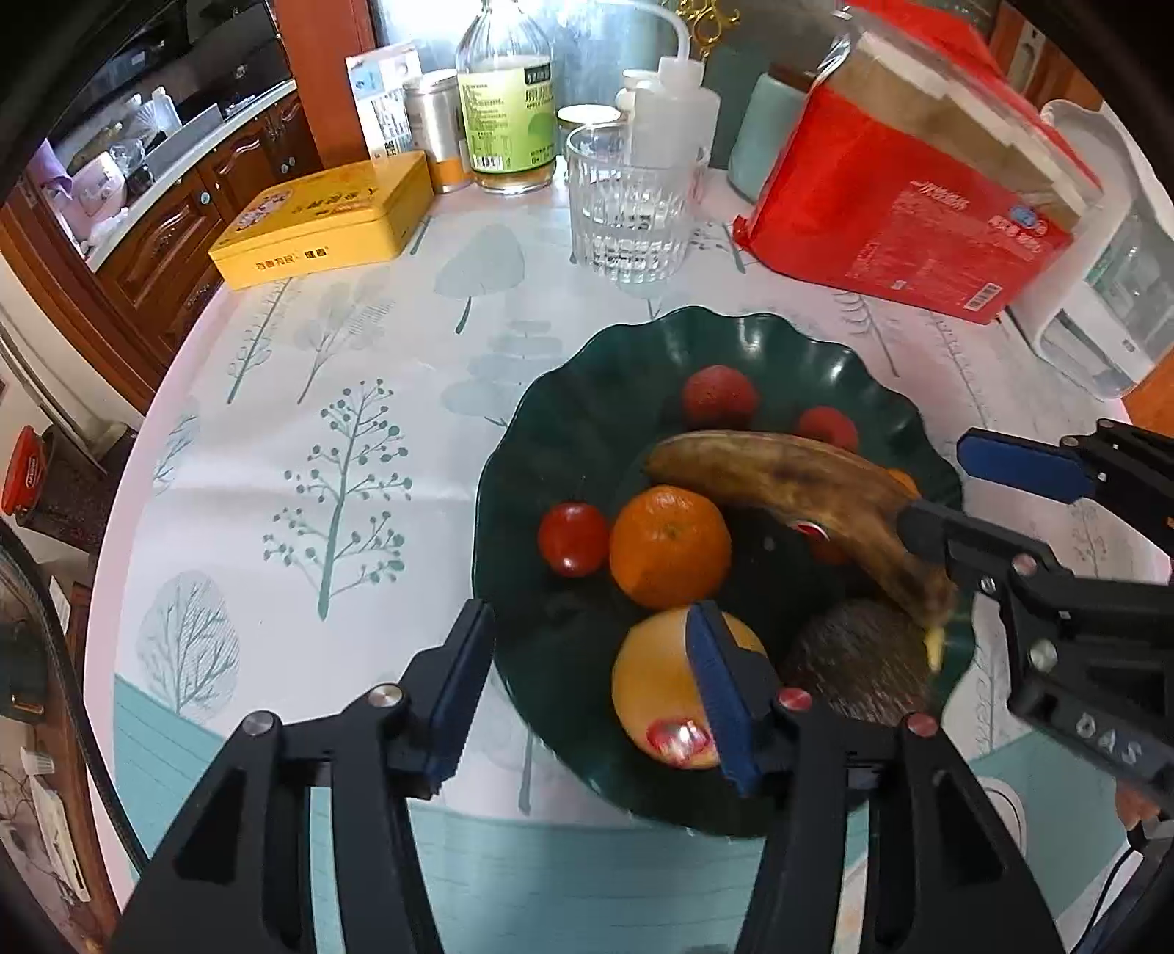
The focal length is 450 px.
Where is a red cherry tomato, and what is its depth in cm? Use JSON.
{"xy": [572, 531], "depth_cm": 16.5}
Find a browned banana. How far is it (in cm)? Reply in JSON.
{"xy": [800, 478], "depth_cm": 14.6}
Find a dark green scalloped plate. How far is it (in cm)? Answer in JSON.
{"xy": [580, 435], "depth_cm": 19.8}
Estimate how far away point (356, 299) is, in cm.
25.8
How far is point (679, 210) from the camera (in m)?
0.23
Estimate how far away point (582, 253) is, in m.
0.26
